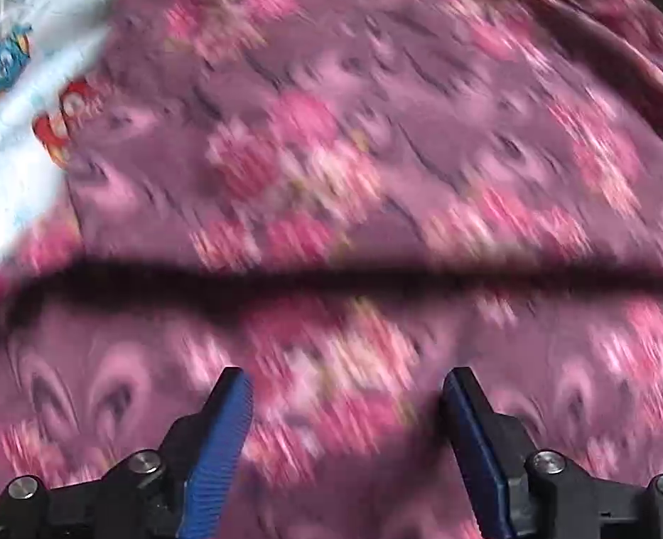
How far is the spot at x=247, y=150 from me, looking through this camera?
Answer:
The camera is 130mm from the spot at x=247, y=150.
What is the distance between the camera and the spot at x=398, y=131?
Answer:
About 140mm.
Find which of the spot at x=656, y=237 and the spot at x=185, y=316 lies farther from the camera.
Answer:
The spot at x=656, y=237 sits farther back.
